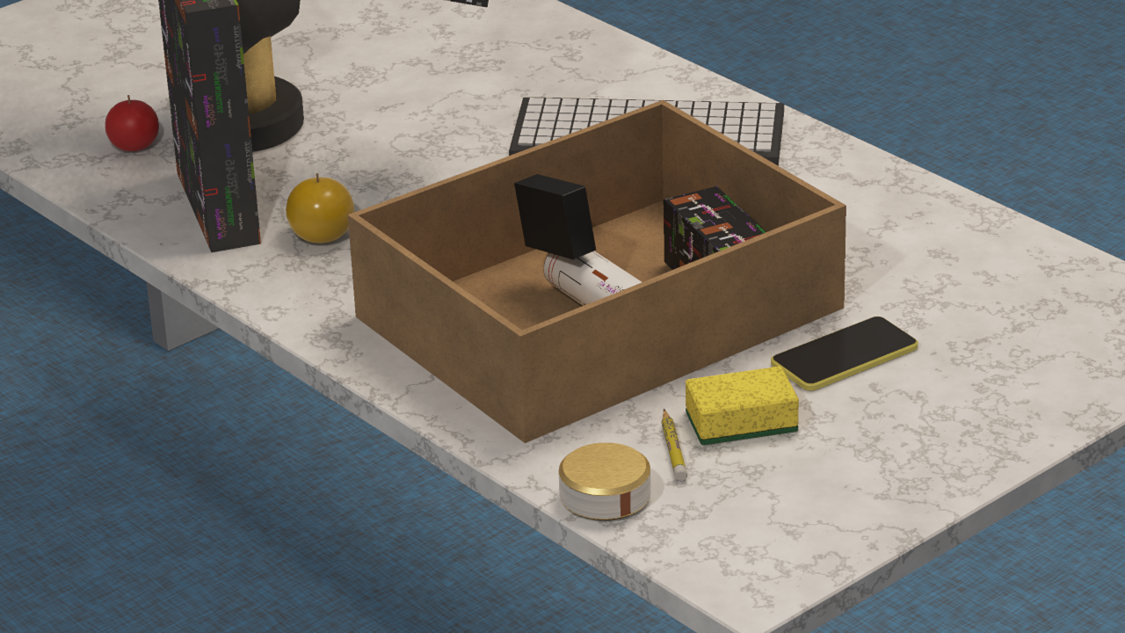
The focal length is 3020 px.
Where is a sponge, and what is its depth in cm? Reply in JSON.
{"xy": [742, 405], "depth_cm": 286.1}
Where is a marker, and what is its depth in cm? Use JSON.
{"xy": [673, 447], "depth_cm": 285.2}
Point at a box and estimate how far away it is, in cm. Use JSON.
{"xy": [211, 118], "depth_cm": 314.0}
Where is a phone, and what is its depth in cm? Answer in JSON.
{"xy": [845, 352], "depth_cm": 299.3}
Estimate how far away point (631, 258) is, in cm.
317.6
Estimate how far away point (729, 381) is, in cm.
289.8
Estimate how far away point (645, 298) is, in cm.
290.4
